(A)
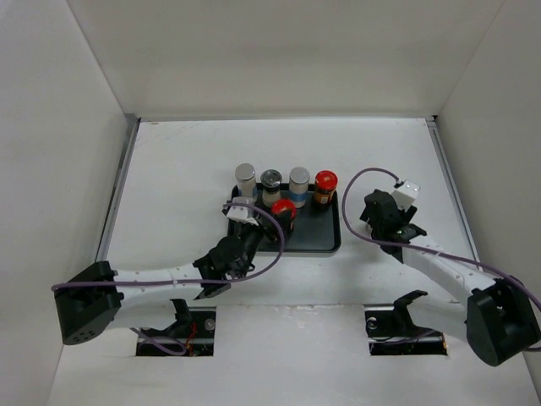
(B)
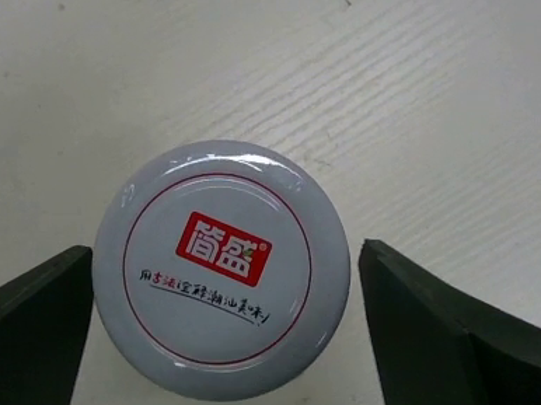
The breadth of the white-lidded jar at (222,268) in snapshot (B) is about 0.059 metres.
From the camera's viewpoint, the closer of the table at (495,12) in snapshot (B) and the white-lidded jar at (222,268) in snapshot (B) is the white-lidded jar.
